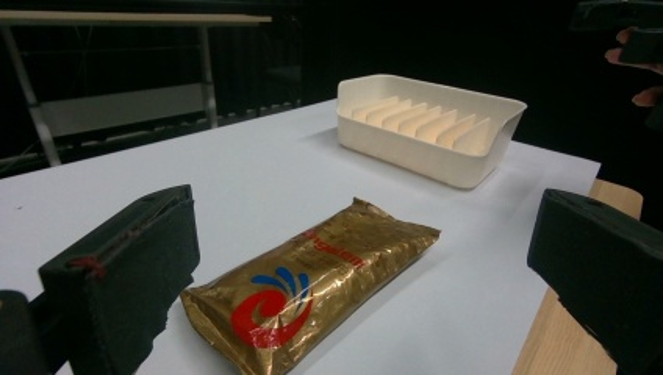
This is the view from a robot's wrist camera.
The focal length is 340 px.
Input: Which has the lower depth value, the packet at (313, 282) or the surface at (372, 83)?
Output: The packet at (313, 282).
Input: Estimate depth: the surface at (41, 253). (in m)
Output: About 0.275 metres.
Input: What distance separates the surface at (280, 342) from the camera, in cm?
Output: About 19.6 centimetres.
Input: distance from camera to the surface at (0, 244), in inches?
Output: About 11.1 inches.
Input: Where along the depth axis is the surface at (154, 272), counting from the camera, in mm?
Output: About 68 millimetres.
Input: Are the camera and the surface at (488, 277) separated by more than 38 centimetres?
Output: Nope.
